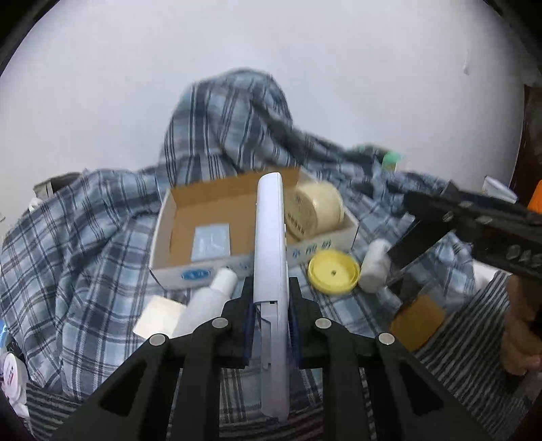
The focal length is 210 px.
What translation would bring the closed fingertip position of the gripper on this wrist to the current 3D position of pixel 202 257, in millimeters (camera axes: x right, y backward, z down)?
(-76, -94, -3)

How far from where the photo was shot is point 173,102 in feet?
1.174

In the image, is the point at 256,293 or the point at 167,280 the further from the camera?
the point at 167,280

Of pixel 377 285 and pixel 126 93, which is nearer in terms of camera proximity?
pixel 377 285

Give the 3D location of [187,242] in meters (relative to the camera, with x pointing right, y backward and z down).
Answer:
(-0.115, -0.273, 0.017)

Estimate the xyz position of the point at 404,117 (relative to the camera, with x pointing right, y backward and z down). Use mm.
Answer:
(455, -524, -378)

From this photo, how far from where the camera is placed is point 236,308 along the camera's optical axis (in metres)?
0.087

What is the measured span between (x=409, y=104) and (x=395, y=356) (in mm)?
772

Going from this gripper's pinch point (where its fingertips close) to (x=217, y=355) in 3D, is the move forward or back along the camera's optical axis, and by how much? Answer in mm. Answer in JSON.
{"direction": "back", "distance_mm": 68}

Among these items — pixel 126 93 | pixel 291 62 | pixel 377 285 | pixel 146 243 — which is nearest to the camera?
pixel 377 285

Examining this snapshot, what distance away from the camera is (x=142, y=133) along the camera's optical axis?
371mm

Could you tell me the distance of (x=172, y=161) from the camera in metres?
0.292

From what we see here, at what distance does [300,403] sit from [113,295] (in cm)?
22.4

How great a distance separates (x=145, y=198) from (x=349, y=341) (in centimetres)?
37.2

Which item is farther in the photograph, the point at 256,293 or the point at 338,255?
the point at 338,255

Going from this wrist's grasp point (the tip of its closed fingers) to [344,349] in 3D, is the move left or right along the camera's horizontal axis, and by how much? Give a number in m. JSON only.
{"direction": "right", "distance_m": 0.025}

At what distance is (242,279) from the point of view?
0.737ft

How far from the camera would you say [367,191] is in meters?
0.332

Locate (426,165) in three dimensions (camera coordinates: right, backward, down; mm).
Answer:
(673, -680, -276)

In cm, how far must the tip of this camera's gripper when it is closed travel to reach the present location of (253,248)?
13.6

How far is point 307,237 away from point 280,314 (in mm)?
172

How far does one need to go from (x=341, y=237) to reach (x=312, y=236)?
0.110ft

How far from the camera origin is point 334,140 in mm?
524

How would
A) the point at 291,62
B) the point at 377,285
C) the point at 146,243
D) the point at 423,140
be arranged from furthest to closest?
1. the point at 423,140
2. the point at 291,62
3. the point at 146,243
4. the point at 377,285

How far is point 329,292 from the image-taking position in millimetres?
199

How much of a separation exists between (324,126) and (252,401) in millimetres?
571

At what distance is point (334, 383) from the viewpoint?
0.149 feet
